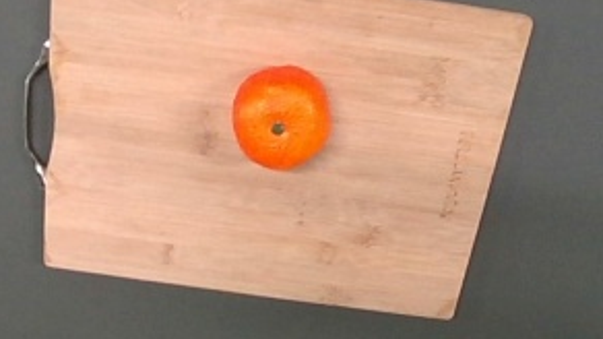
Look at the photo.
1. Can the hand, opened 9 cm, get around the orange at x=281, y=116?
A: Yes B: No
A
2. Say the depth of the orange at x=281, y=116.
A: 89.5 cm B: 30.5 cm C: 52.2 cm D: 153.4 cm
C
